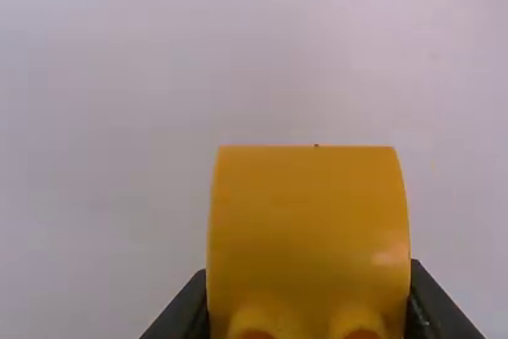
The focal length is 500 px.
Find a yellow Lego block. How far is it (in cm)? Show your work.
Position in the image: (308, 254)
Opposite edges: (207, 279), (408, 279)
Size in the image = 408 - 207 = 201 px
Real size: about 3.2 cm
Depth = focal length * real size / size in the image = 500 * 3.2 / 201 = 8.0 cm
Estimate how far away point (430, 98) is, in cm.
17.2
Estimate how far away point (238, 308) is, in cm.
7.8
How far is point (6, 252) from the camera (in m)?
0.18
